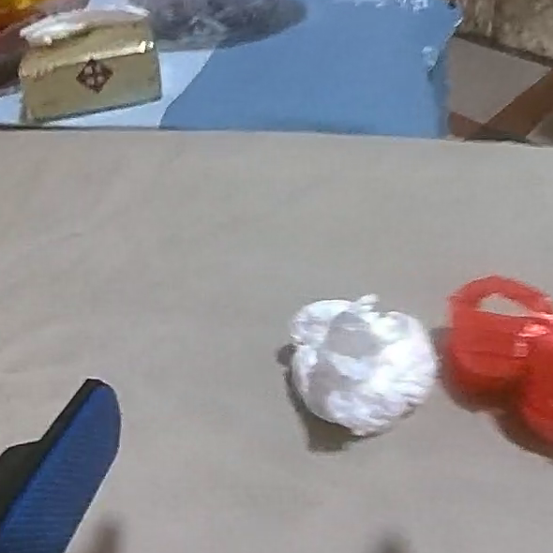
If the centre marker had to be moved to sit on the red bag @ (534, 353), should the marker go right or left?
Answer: right
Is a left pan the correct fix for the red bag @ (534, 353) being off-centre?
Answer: no
